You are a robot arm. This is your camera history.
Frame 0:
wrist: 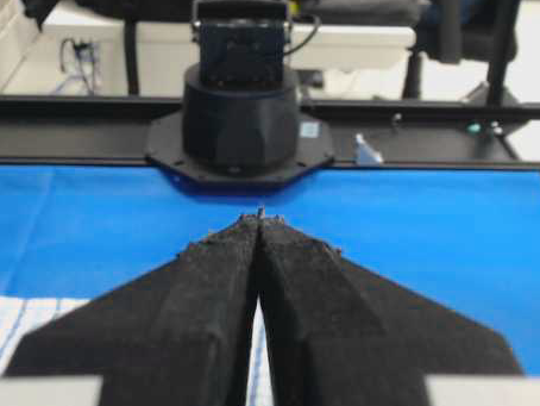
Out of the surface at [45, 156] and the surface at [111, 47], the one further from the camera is the surface at [111, 47].
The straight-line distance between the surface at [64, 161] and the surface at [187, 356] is 79 centimeters.
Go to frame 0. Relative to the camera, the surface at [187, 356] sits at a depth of 8 centimeters.
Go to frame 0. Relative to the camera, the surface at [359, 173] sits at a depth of 84 centimeters.
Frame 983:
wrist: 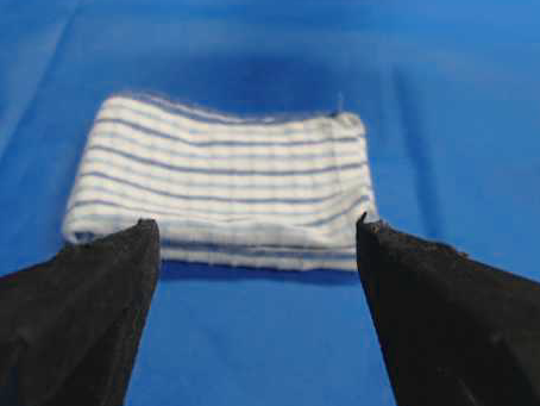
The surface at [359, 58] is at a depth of 63 centimeters.
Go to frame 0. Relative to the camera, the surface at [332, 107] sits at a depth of 96 centimeters.
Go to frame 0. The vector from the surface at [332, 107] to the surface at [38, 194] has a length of 39 centimeters.
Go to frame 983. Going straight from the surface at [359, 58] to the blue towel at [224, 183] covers 20 centimeters.
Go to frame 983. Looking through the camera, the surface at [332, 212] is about 46 centimeters away.
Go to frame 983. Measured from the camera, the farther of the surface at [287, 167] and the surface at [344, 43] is the surface at [344, 43].
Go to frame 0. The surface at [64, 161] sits 83 centimeters from the camera.
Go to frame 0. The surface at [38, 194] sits 77 centimeters from the camera.
